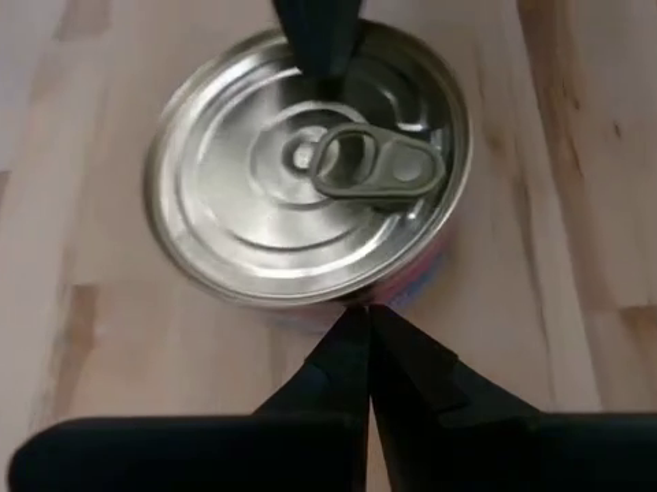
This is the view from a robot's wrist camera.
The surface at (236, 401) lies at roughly 14 cm from the camera.
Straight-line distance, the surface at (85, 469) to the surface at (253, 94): 11 cm.
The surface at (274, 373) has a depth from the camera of 14 cm.
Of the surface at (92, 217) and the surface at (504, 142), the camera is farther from the surface at (92, 217).
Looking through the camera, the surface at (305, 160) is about 12 cm away.
